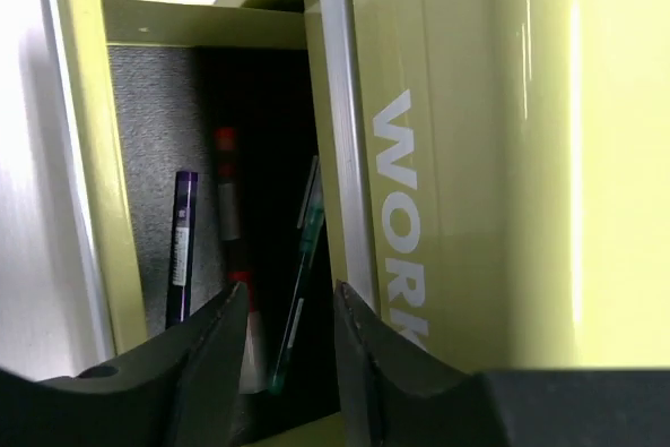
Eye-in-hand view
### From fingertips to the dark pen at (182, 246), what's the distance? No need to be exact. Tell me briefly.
It measures 11 cm.

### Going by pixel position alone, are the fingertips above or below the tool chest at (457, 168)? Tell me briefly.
The fingertips appear below the tool chest at (457, 168) in the camera image.

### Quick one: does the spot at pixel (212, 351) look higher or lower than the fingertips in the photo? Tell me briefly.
In the photo, the spot at pixel (212, 351) appears lower than the fingertips.

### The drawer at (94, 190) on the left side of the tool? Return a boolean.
true

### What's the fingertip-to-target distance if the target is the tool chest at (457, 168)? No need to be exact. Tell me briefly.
The tool chest at (457, 168) is 7 cm away.

